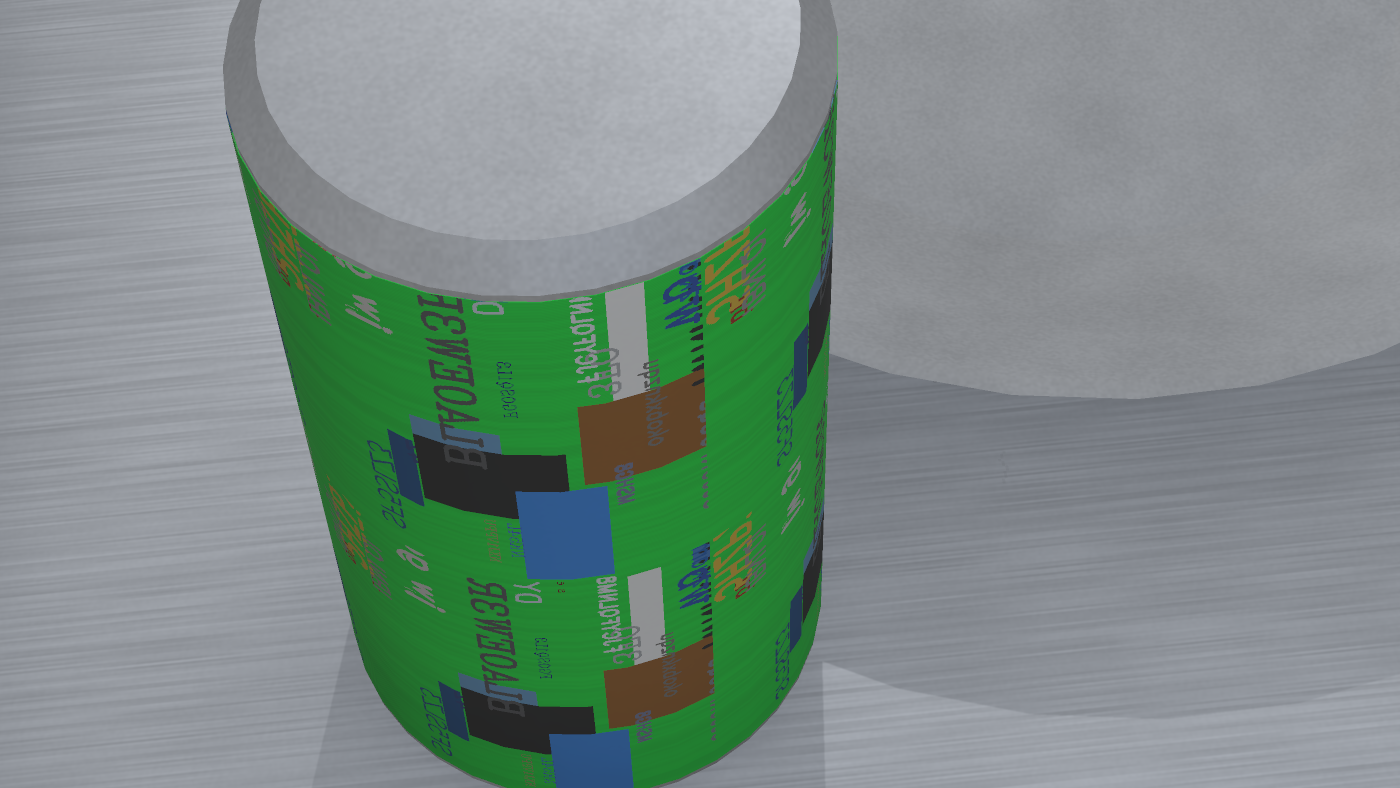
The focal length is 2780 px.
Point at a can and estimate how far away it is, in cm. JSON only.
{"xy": [557, 356], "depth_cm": 28.8}
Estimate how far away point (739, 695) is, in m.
0.37
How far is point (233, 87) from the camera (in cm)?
29.4
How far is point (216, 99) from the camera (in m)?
0.45
